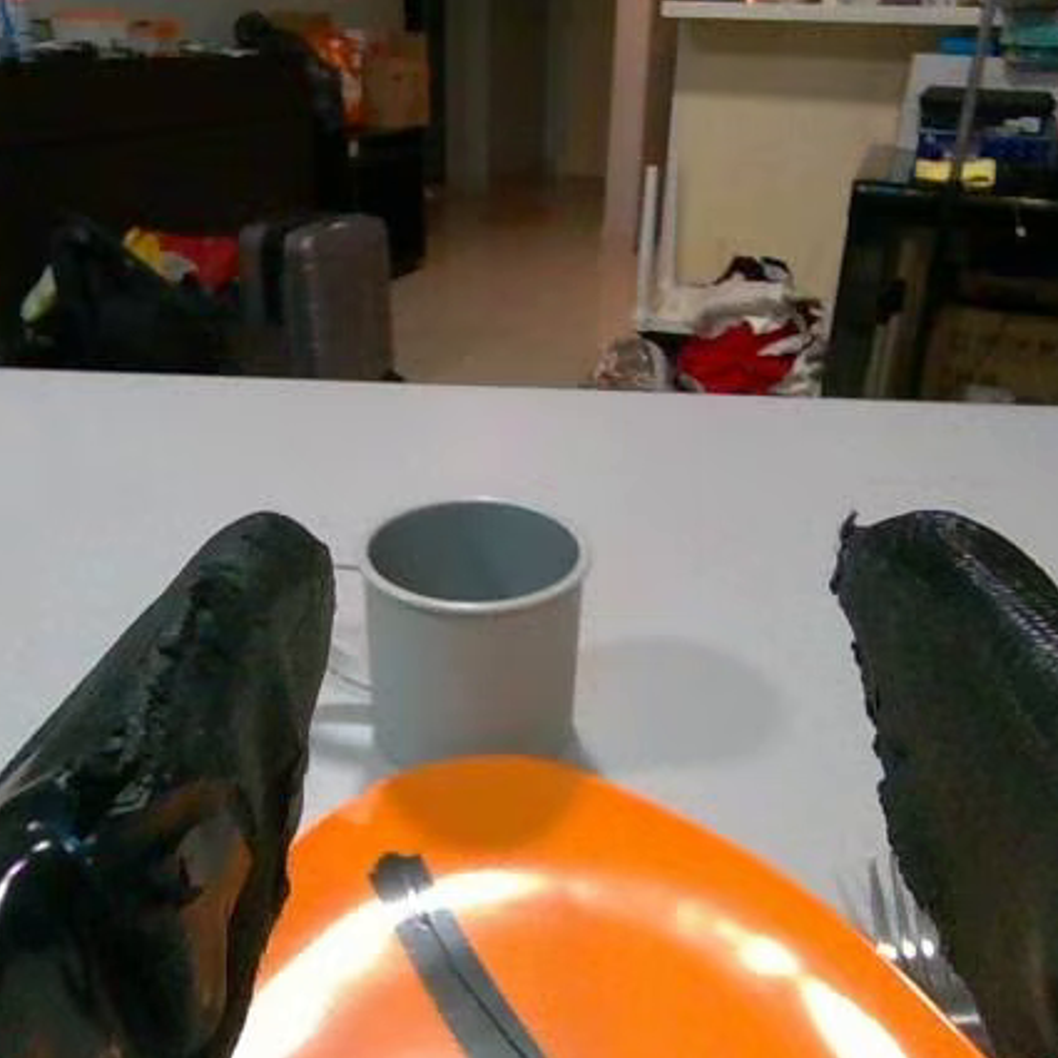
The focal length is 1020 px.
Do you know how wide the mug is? Roughly 0.072m.
